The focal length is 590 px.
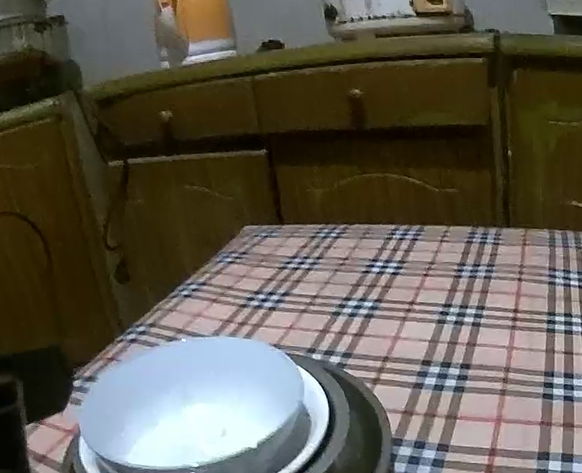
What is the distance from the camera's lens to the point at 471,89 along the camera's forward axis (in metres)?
0.819

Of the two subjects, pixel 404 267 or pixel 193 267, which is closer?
pixel 404 267

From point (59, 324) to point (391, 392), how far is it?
0.978 metres

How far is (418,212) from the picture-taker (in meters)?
0.940

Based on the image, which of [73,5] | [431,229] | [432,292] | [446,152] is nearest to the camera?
[432,292]

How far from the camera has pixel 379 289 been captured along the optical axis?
608 mm

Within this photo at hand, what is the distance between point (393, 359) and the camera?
1.578ft

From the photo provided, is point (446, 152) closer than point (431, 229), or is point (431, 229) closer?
point (431, 229)

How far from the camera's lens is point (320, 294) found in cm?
61.5

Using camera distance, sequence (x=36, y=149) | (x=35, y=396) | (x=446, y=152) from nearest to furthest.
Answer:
(x=35, y=396)
(x=446, y=152)
(x=36, y=149)

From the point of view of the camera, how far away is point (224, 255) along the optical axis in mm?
751

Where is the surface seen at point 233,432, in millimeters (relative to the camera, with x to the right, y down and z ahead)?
(-37, 123, 358)

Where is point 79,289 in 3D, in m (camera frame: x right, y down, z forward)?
(-0.455, 0.101, 1.215)

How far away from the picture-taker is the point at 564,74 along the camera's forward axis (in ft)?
2.533

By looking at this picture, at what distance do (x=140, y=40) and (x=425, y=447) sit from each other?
1.530 metres

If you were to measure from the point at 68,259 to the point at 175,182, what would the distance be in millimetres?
302

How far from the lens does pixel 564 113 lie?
0.788 metres

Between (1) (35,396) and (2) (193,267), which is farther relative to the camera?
(2) (193,267)

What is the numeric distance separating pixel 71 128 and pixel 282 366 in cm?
95.7

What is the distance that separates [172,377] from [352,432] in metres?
0.122

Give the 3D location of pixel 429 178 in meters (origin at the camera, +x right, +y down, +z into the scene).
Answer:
(0.215, -0.096, 0.916)

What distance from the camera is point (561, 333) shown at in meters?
0.479

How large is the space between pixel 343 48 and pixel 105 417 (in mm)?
724
